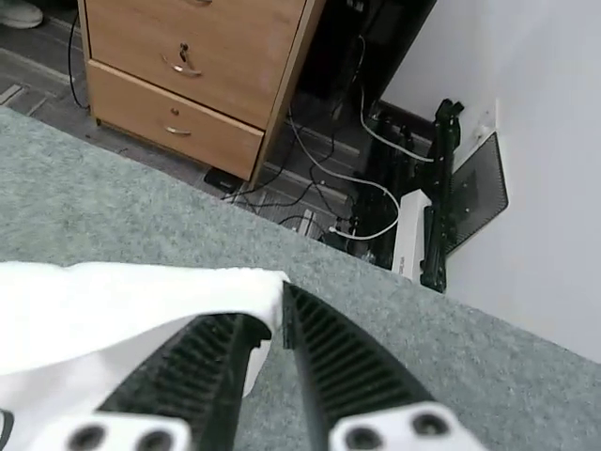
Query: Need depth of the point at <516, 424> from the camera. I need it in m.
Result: 0.301
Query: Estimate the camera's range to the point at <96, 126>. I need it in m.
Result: 1.195
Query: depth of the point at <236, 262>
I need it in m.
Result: 0.318
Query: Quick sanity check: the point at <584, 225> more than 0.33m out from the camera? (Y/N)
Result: Y
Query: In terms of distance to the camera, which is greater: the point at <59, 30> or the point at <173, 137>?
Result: point at <59, 30>
